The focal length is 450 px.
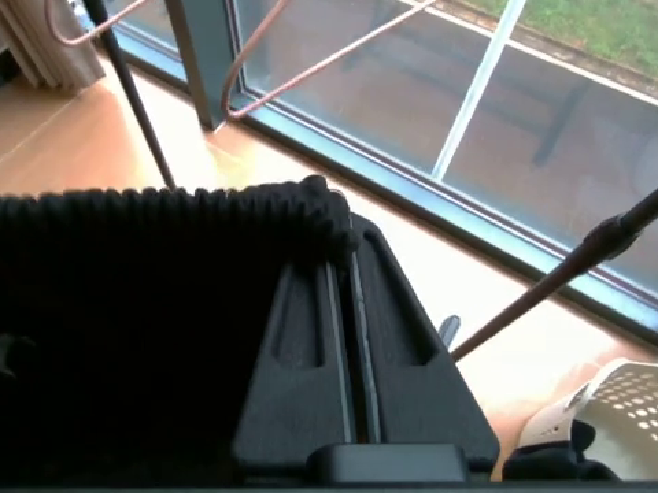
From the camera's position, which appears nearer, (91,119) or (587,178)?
(587,178)

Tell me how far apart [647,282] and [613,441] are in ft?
1.426

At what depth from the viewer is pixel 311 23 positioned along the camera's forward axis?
114.6cm

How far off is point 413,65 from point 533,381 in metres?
0.876

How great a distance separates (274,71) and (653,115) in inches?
38.67

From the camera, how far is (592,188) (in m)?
1.092

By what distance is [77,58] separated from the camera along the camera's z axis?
137.9 cm

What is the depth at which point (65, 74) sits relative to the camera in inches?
56.33

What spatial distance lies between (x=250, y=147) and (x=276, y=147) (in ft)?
0.286

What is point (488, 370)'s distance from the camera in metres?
1.202

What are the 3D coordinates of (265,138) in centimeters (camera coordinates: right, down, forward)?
(-21.8, -36.3, 149.3)

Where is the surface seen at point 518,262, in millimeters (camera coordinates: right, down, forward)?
(546, 47, 1310)

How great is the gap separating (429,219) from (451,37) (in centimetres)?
55.0

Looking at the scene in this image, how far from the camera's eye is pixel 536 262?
1.304 m

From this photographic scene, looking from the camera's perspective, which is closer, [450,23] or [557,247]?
[450,23]

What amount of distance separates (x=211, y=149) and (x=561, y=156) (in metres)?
1.020

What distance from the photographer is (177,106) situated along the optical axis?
5.027 feet

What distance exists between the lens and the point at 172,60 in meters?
1.543

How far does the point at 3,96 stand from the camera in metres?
1.500

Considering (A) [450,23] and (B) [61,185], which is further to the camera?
(B) [61,185]

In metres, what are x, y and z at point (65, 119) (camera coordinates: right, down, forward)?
(-0.917, -0.440, 1.474)
